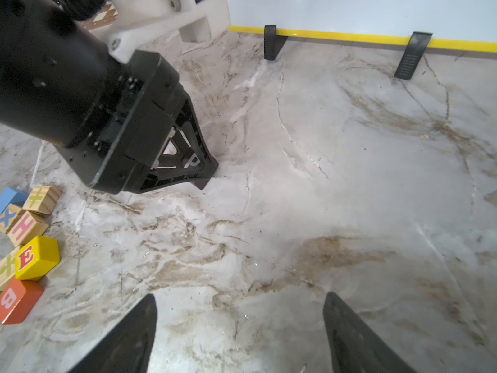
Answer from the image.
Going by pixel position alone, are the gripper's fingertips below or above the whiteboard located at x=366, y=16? below
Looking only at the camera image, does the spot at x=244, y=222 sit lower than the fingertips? no
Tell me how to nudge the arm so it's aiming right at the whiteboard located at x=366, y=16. right by 11.0 centimeters, up by 13.0 centimeters
